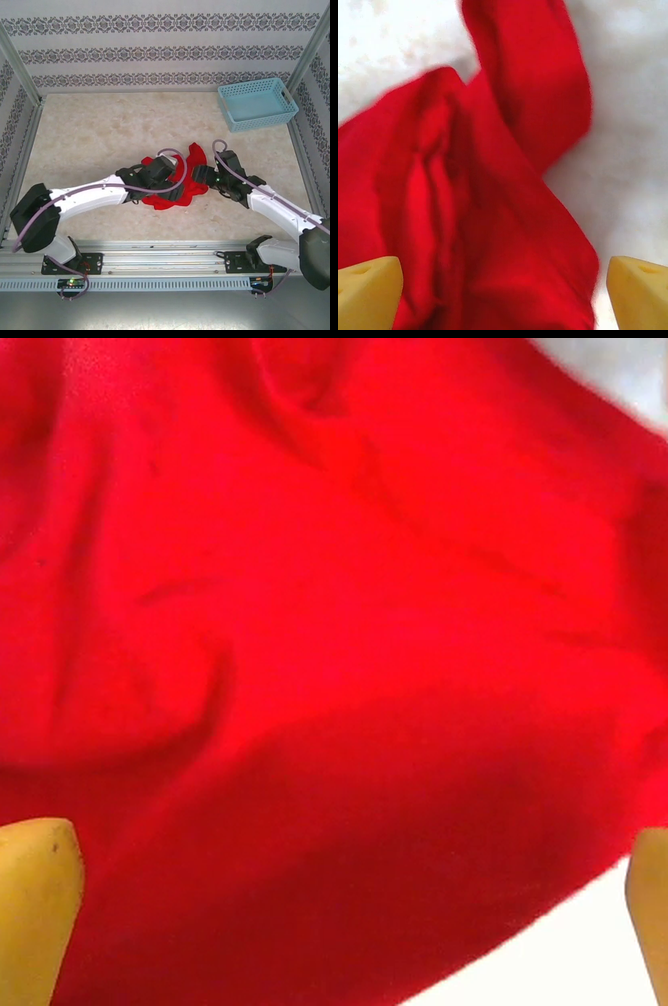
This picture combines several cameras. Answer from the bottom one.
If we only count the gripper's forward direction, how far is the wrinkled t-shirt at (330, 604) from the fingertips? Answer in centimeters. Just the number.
10.9
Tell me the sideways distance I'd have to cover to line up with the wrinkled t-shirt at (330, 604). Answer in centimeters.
0.8 left
